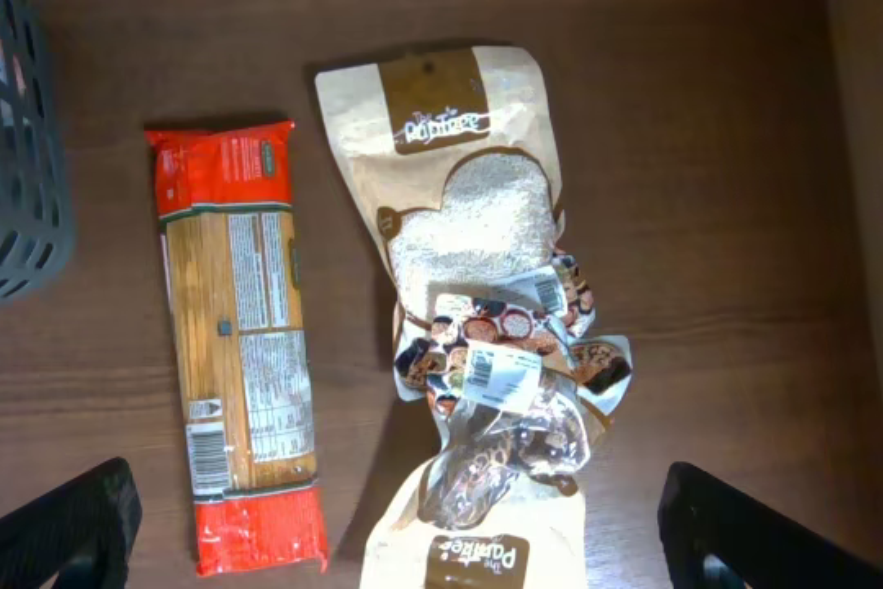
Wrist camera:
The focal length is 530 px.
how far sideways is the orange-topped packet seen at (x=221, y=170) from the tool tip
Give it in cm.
11.7 cm to the left

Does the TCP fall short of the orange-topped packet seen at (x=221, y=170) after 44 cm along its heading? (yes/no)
no

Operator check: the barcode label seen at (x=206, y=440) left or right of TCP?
left

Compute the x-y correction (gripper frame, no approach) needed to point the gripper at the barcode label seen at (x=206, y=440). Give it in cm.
12.2 cm to the left; 15.0 cm down

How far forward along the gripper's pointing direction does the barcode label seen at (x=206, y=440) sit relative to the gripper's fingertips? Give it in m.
roughly 0.189 m

